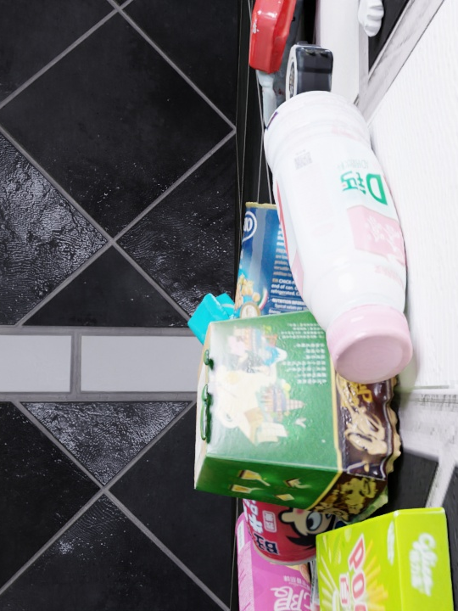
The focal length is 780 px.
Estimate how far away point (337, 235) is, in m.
0.406
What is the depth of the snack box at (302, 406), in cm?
46.4
